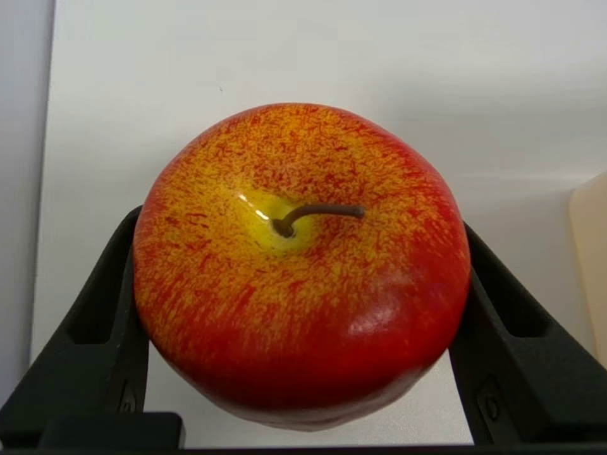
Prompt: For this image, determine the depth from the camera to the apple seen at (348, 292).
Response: approximately 6.9 centimetres

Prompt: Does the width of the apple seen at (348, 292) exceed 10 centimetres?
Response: nope

